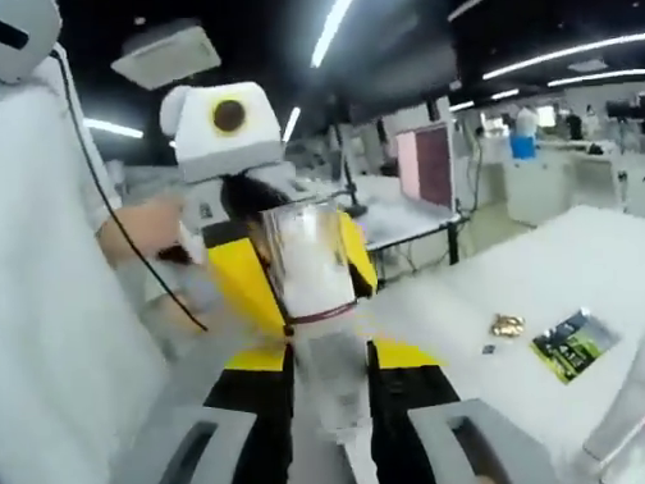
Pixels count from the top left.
The camera sees the spot at (333,396) at a depth of 9.6 centimetres.
The camera sees the spot at (398,73) at a depth of 58.7 centimetres.
The camera sees the spot at (199,384) at a depth of 43.5 centimetres.
The camera sees the spot at (332,397) at a depth of 9.6 centimetres.
The camera sees the spot at (530,106) at a depth of 356.2 centimetres.
The camera sees the spot at (358,211) at a depth of 89.9 centimetres.
The distance from the camera to the spot at (262,95) is 16.8 centimetres.
